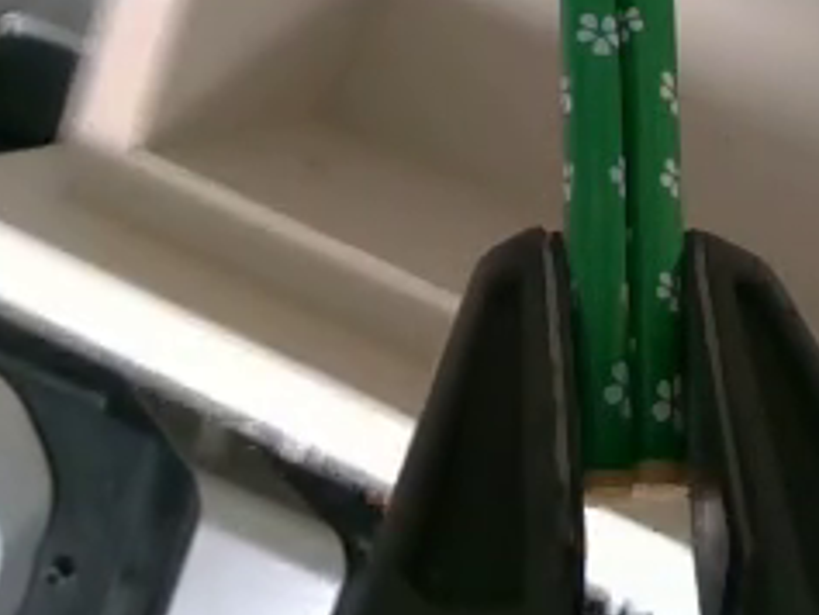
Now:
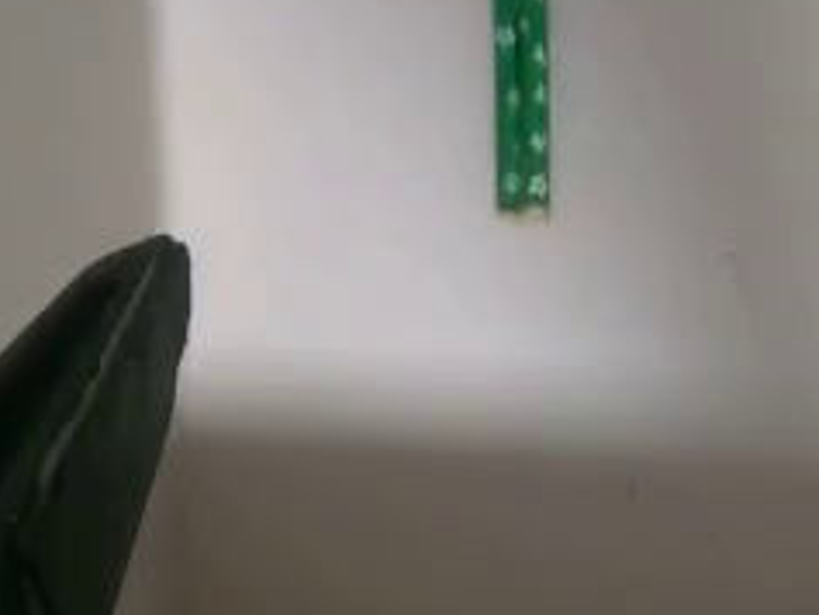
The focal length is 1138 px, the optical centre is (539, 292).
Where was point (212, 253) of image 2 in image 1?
out of view
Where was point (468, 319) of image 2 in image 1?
out of view
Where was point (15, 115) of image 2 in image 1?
out of view
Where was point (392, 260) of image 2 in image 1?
out of view
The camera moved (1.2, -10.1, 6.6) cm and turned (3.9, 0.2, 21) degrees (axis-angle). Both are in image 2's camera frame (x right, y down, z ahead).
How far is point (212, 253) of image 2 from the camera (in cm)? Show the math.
Same point in image 1: out of view, so can't triangulate
Depth by eye ≈ 32.0 cm
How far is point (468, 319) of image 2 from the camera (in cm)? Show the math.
Same point in image 1: out of view, so can't triangulate
Depth by eye ≈ 32.4 cm
